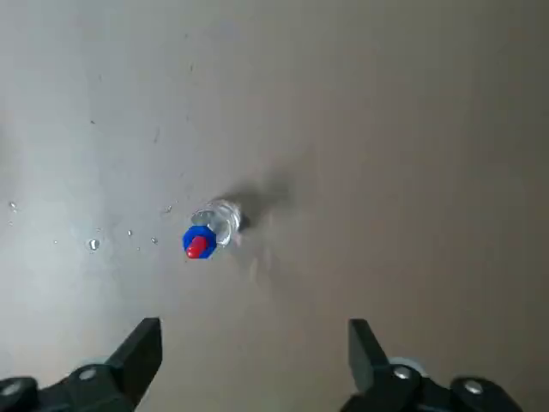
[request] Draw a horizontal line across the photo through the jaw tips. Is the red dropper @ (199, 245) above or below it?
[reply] above
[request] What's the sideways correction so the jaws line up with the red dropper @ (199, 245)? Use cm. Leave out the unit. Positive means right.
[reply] -6.9
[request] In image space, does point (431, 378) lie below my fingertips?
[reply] yes
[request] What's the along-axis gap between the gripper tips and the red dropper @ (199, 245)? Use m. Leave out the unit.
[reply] 0.182
